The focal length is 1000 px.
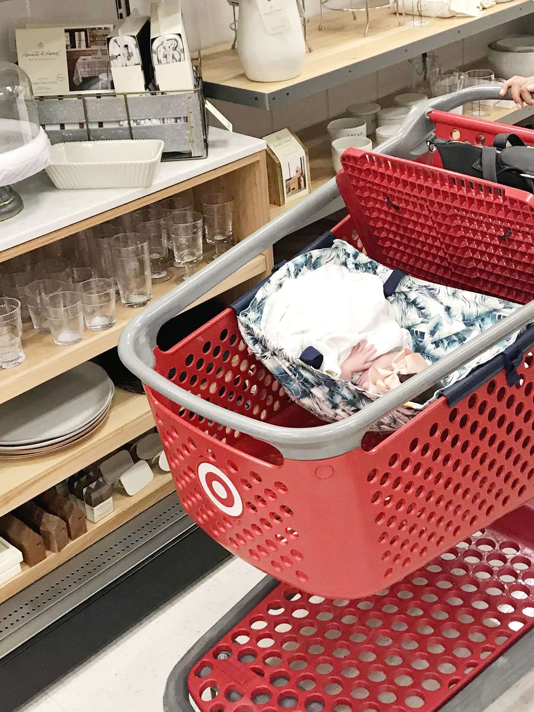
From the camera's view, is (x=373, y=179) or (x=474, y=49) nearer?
(x=373, y=179)

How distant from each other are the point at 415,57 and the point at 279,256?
40.4 inches

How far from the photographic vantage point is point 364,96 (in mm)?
3386

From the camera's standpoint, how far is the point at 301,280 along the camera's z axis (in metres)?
1.55

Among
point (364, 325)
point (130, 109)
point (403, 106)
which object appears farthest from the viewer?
point (403, 106)

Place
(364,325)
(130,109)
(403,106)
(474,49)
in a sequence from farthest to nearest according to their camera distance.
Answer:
(474,49), (403,106), (130,109), (364,325)

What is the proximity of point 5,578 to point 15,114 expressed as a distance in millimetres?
979

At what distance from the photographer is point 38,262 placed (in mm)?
2397

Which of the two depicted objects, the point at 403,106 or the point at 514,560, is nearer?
the point at 514,560

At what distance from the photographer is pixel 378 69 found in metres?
2.63

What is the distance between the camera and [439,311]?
1.54m

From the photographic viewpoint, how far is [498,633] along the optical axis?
1.87 meters

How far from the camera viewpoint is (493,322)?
5.02ft

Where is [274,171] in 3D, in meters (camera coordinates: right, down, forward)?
(0.02, -0.46, 2.47)

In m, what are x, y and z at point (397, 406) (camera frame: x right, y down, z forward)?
(0.17, 0.07, 1.32)

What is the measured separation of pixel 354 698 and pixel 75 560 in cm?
77

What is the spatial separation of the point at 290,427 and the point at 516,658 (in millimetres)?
584

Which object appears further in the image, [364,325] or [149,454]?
[149,454]

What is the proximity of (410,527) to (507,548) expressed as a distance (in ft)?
2.34

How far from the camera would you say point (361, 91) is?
11.1 ft

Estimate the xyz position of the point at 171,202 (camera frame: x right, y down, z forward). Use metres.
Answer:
(-0.24, -0.39, 2.52)

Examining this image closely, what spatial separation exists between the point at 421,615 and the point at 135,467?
0.78 m

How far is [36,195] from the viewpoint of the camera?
2.13 meters
